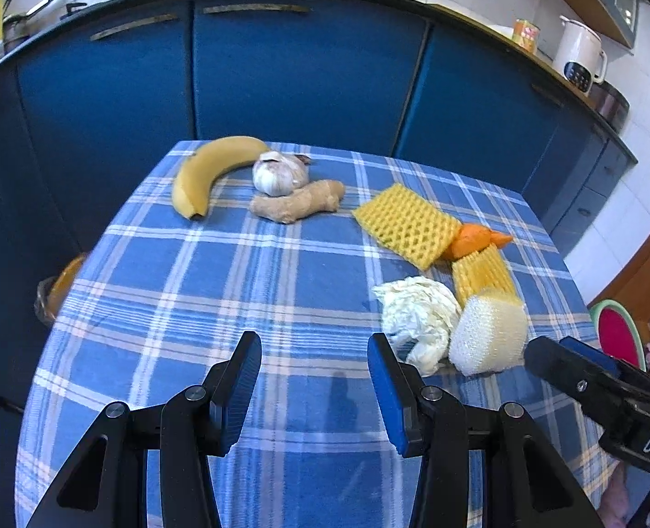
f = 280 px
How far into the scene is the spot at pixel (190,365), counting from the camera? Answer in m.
0.153 meters

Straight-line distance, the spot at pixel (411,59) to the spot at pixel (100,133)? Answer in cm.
56.7 centimeters

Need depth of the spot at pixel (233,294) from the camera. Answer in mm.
193 millimeters

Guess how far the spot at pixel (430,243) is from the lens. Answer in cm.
21.1 centimeters

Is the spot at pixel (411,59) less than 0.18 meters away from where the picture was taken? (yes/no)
No

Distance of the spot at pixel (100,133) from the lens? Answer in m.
0.348 meters

